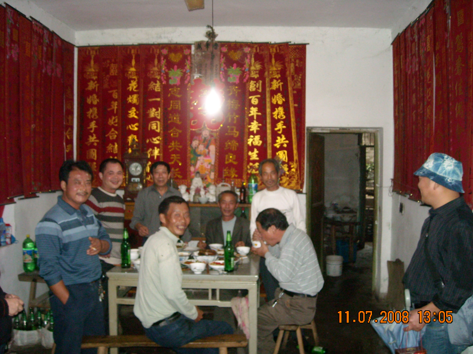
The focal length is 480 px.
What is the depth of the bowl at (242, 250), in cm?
387.0
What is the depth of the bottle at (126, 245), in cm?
346.7
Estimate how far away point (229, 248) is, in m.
3.23
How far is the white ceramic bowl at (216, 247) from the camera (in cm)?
400.0
